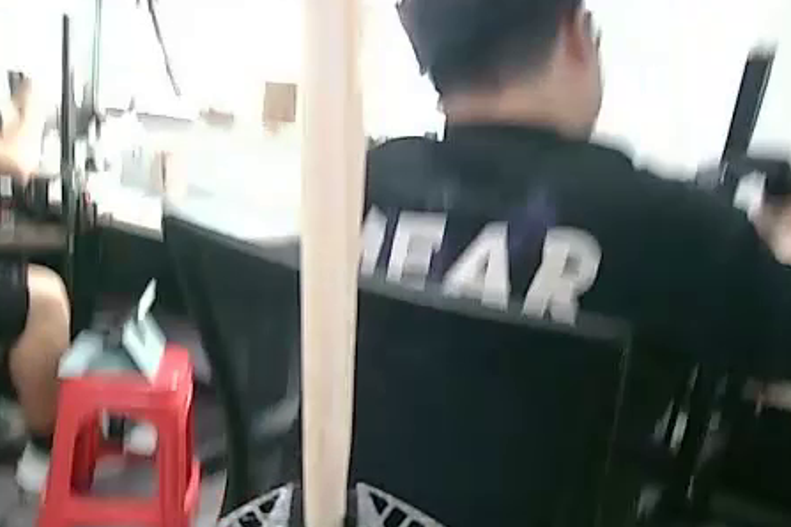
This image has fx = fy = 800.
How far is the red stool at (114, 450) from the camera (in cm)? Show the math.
True size ≈ 27.1 cm
Opposite edges: (53, 450), (191, 450)
Size in pixels = 191 − 53 = 138 px
Depth = focal length × true size ÷ size in pixels = 800 × 27.1 ÷ 138 = 157.1 cm
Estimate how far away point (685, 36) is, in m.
1.71
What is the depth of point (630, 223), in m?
0.65
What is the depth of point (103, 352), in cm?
169.0
